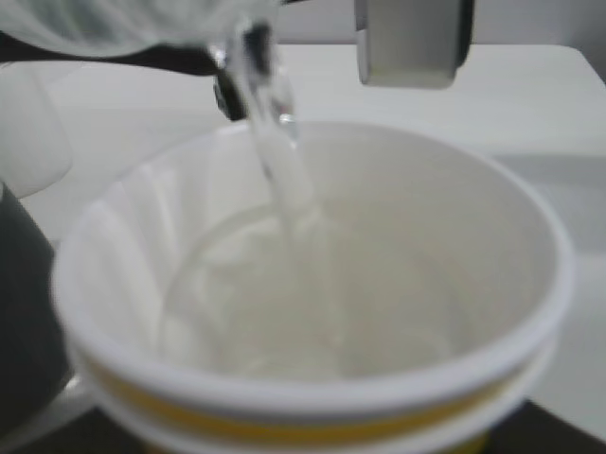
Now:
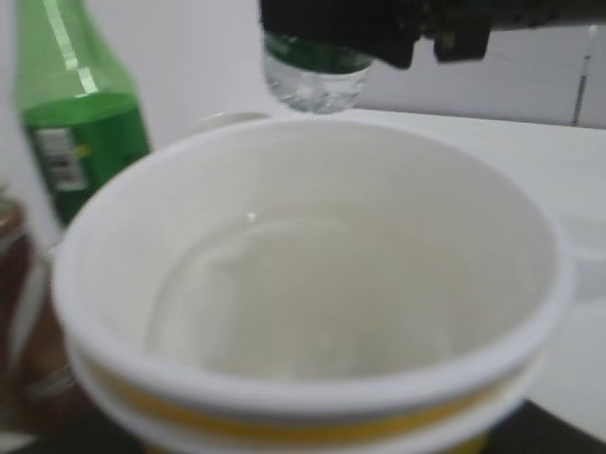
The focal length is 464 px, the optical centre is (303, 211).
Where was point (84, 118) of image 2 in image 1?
out of view
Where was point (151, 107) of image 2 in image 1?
out of view
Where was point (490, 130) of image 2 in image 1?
[317, 54]
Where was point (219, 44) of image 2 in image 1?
out of view
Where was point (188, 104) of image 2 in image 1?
out of view
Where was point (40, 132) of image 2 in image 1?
out of view
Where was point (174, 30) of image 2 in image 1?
out of view
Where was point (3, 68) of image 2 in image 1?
out of view
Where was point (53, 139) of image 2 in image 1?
out of view
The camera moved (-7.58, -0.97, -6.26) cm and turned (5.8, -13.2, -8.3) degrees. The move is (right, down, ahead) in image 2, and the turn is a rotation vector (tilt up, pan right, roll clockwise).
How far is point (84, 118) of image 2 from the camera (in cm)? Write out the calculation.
Same point in image 1: out of view, so can't triangulate
Estimated depth ≈ 22.3 cm
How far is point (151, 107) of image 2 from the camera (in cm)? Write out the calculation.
Same point in image 1: out of view, so can't triangulate
Estimated depth ≈ 48.4 cm
